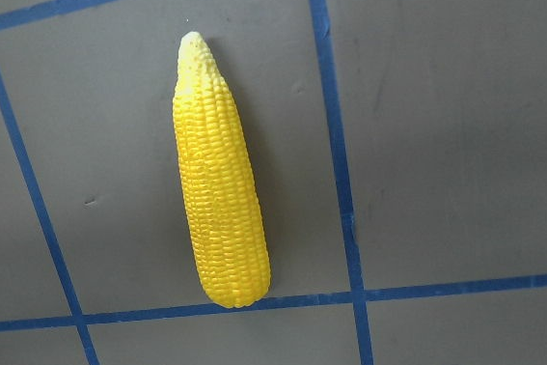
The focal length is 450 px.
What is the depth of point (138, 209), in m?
0.344
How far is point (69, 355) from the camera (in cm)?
40.1
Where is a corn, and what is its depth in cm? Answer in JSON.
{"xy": [222, 205], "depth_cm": 28.5}
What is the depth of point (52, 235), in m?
0.363
